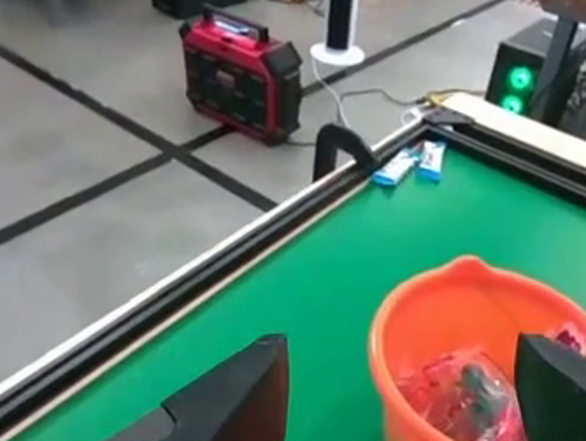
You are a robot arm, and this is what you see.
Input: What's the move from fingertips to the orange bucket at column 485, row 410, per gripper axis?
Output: 77 mm right, 175 mm down and 241 mm forward to get there.
